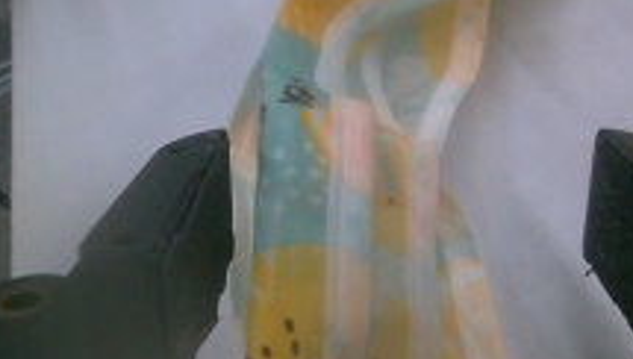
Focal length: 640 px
Of the two, the surface at [484, 357] and the surface at [33, 301], the one nearest the camera is the surface at [33, 301].
The z-distance from the camera to the surface at [219, 98] is 17.7cm.
Comparing the surface at [139, 269] with the surface at [499, 128], the nearer to the camera is the surface at [139, 269].
The estimated depth of the surface at [287, 266] from the camera is 10.0cm.
From the lens, the surface at [275, 4] is about 18.9cm away.
The distance of the surface at [287, 266] from the surface at [219, 98] is about 8.7cm.
